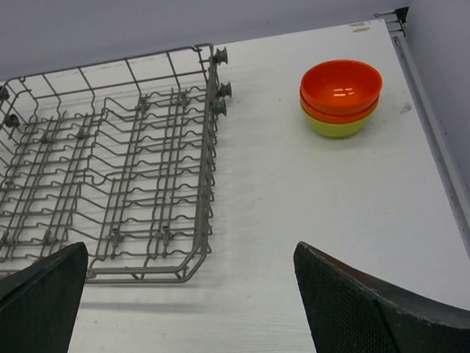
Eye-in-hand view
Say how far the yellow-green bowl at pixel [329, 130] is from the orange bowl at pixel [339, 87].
Approximately 3 inches.
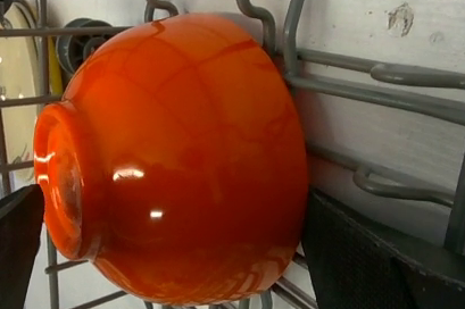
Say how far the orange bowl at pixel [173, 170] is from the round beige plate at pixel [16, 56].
Approximately 12 inches.
